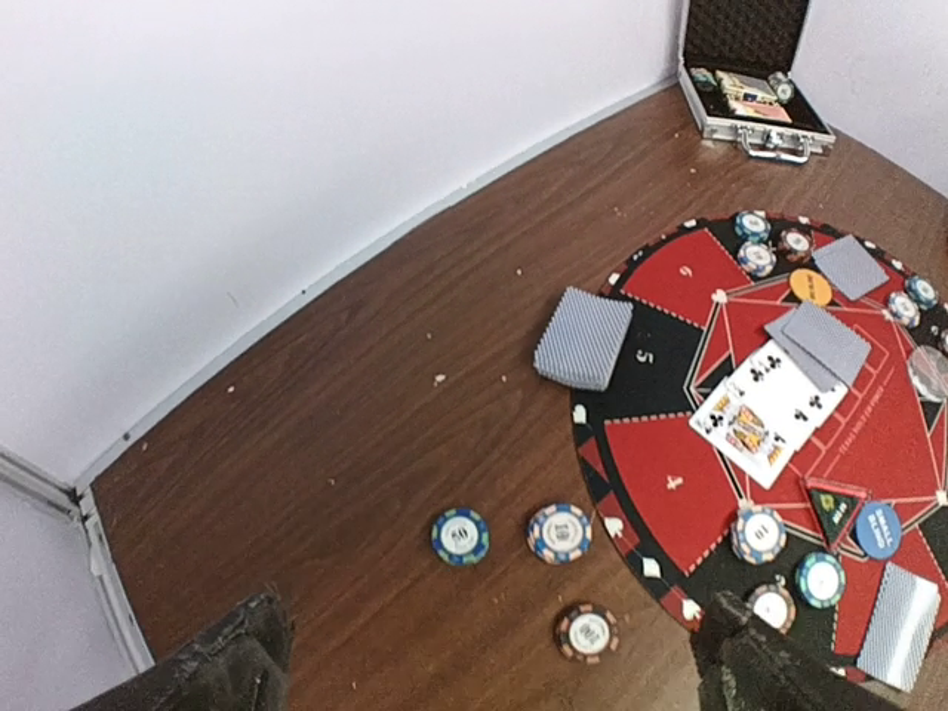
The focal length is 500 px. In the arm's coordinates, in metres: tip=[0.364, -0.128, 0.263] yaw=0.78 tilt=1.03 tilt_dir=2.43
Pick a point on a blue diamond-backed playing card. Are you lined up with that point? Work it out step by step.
Blue diamond-backed playing card: pixel (896, 603)
Where the gripper would land if it went straight down: (540, 656)
Gap right in the picture ≈ 0.282 m
Gap up in the picture ≈ -0.006 m, after correcting for the viewing angle (in raw pixels, the point is above the landing spot)
Picture right, in the arm's axes = (cos(yaw), sin(yaw)) = (cos(0.78), sin(0.78)) = (0.711, 0.703)
Picture up, in the arm's axes = (-sin(yaw), cos(yaw)) = (-0.703, 0.711)
Move = gap right · picture right + gap up · picture up = 0.282 · (0.711, 0.703) + (-0.006) · (-0.703, 0.711) = (0.205, 0.194) m
New position = tip + move = (0.364, -0.128) + (0.205, 0.194) = (0.569, 0.066) m
Length of the move = √(0.205² + 0.194²) = 0.282 m
Lined up (within 0.02 m)? 0.282 ≥ 0.02, so no
